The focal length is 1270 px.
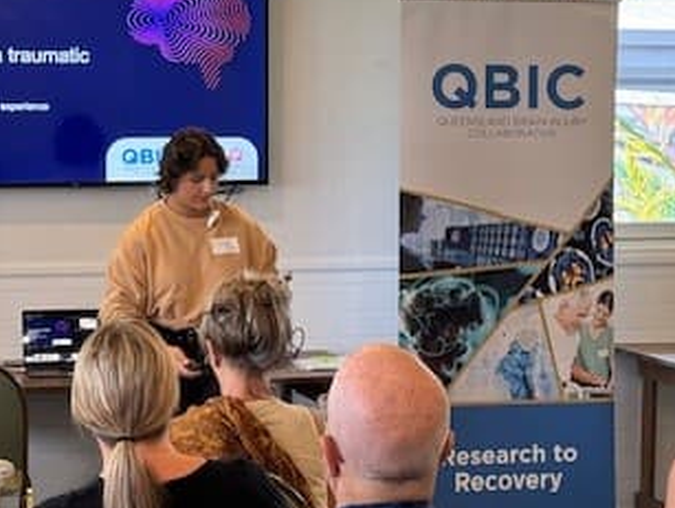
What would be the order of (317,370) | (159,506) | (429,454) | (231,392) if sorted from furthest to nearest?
(317,370), (231,392), (159,506), (429,454)

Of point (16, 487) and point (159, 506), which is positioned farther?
point (16, 487)

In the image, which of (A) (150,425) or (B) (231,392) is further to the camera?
(B) (231,392)

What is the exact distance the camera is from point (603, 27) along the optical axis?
4833 millimetres

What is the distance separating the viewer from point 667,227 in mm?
5760

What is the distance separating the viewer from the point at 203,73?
16.6ft

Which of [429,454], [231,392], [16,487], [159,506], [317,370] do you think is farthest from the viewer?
[317,370]

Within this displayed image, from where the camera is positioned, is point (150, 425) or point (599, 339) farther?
point (599, 339)

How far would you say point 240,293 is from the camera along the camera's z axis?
280cm

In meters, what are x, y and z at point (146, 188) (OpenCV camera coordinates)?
(-0.78, -0.27, 5.09)

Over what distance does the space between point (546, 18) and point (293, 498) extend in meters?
3.00

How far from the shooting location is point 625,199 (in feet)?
18.8

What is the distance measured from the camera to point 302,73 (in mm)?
5246

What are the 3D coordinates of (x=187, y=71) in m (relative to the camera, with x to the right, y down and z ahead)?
(-0.60, -0.73, 5.04)

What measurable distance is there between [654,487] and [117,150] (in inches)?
106

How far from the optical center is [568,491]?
15.9 ft

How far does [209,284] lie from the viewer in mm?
4178

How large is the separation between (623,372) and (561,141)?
130cm

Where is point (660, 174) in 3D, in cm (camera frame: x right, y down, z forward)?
(144, -36, 576)

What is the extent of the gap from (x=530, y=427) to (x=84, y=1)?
2.38 m

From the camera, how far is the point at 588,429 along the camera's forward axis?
4.85 metres

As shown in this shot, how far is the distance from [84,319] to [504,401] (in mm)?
1616

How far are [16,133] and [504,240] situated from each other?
193cm
